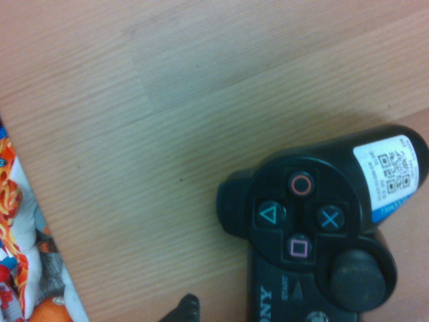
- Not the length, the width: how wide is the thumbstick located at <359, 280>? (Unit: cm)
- 1.9 cm
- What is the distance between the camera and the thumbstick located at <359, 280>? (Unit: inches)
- 5.9 in
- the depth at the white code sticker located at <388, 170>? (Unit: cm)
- 16.2 cm
